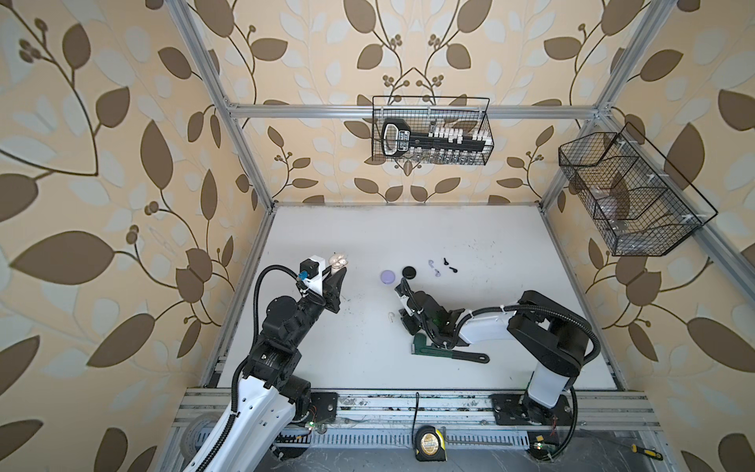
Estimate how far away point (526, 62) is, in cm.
83.6
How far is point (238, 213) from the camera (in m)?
1.047
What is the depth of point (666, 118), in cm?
71.8
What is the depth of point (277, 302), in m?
0.549
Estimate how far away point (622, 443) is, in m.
0.703
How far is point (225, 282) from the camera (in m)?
0.971
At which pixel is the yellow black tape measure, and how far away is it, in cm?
(430, 443), 67.5 cm
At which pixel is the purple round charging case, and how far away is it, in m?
(387, 277), 0.995 m
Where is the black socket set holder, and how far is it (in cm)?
(398, 139), 85.1 cm
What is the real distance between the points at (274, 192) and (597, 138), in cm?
120.7
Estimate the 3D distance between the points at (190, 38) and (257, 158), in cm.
40.2
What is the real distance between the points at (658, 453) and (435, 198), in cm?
97.1
